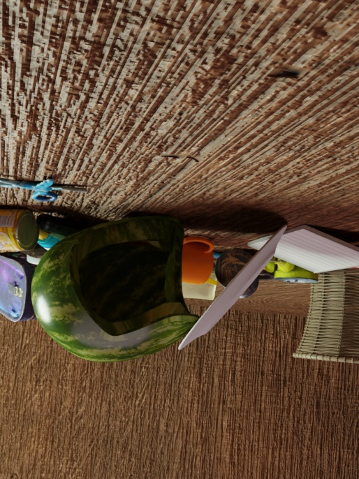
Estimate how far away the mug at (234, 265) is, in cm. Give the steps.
Endpoints: (224, 250), (255, 291)
Physical size ≈ 10.1 cm
Apparent size = √((255 − 224)² + (291 − 250)²) = 51 px
Focal length ≈ 640 px
Depth = focal length × physical size / apparent size = 640 × 10.1 / 51 = 126.7 cm
